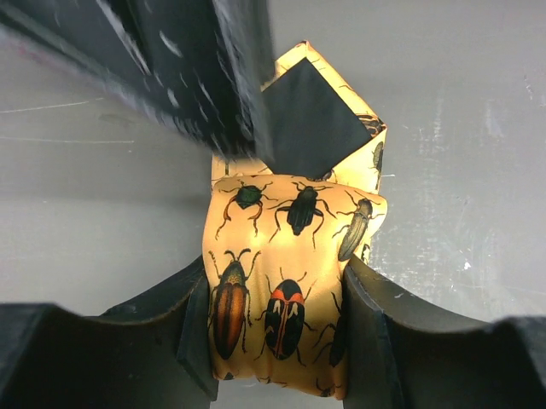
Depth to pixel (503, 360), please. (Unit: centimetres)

3.6 centimetres.

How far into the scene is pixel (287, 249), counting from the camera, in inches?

3.9 inches.

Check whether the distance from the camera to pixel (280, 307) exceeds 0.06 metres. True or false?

True.

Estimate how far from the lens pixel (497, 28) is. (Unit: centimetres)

15.1 centimetres.

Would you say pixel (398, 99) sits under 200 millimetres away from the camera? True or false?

True.

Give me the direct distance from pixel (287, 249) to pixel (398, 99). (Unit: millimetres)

98 millimetres.

